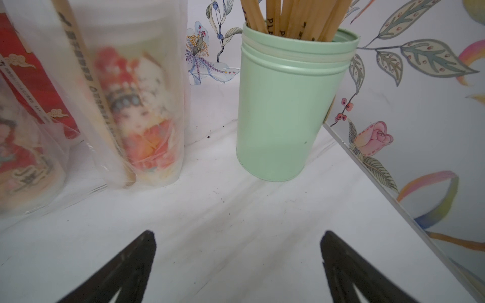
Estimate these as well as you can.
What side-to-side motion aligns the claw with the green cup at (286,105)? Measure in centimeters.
That's 4.6 centimeters right.
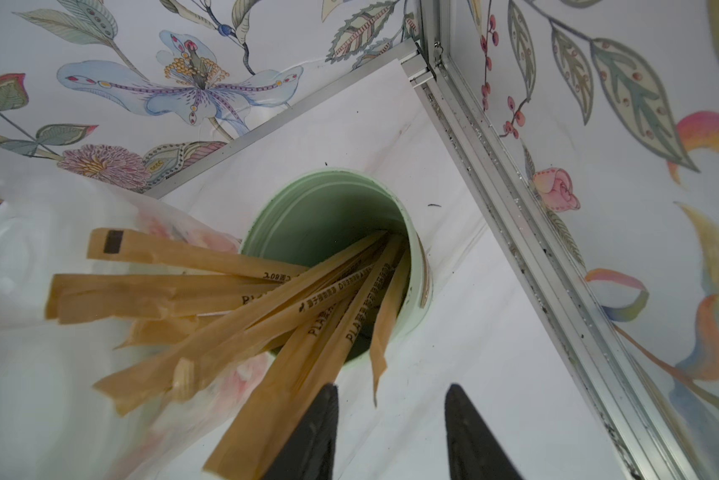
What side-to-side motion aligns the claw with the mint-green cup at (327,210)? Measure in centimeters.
That's 4.7 centimeters left.
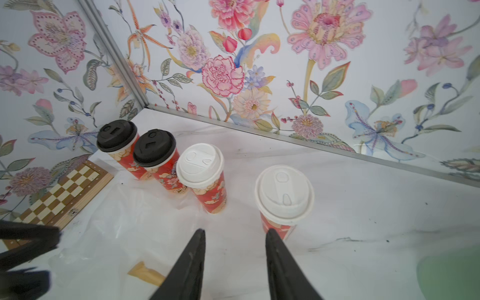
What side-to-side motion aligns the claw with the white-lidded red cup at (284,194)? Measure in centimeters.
That's 7.1 centimeters right.
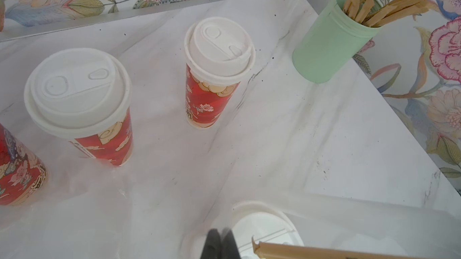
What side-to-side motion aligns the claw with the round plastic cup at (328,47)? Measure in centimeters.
That's 20.5 centimeters right.
